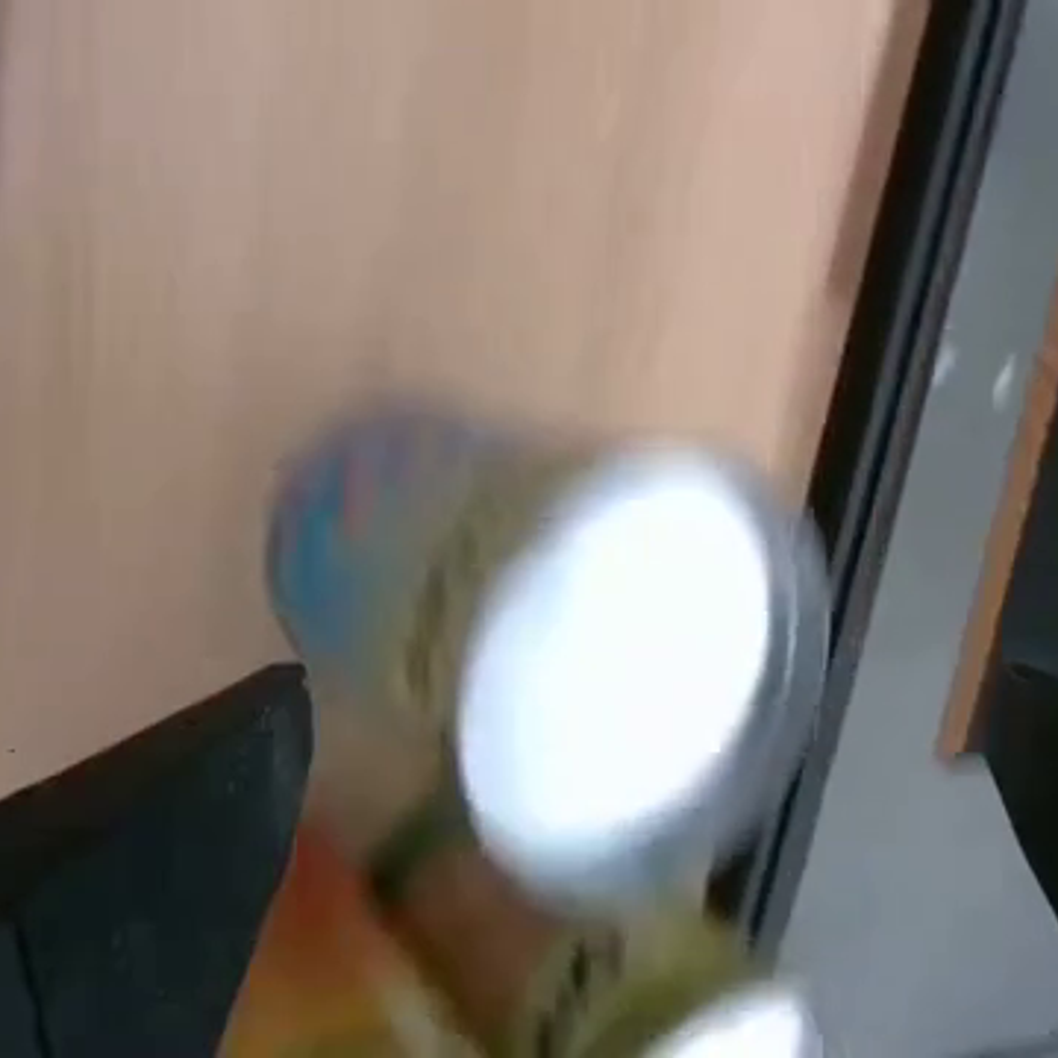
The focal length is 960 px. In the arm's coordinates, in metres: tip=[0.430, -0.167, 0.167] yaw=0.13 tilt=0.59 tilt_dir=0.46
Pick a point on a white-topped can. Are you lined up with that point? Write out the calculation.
White-topped can: at (609, 677)
Spot straight below the gripper: (562, 648)
Gap right in the image ≈ 0.008 m
Gap up in the image ≈ -0.005 m
Image right, in the arm's axes = (cos(yaw), sin(yaw)) = (cos(0.13), sin(0.13)) = (0.992, 0.130)
Image up, in the arm's axes = (-sin(yaw), cos(yaw)) = (-0.130, 0.992)
Move = gap right × image right + gap up × image up = 0.008 × (0.992, 0.130) + (-0.005) × (-0.130, 0.992) = (0.009, -0.004) m
New position = tip + move = (0.430, -0.167) + (0.009, -0.004) = (0.439, -0.171) m
Length of the move = √(0.009² + (-0.004)²) = 0.010 m
Lined up (within 0.02 m)? 0.010 < 0.02, so yes
